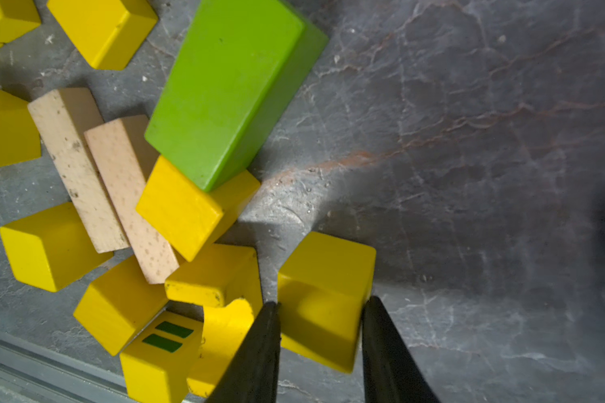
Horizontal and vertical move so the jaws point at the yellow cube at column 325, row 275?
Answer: 0.2 cm to the right and 1.5 cm up
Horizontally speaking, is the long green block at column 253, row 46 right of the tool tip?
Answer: No
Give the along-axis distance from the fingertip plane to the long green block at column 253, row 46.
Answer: About 2.0 cm
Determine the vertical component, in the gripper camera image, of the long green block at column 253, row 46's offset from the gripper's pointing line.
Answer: 8.2 cm up
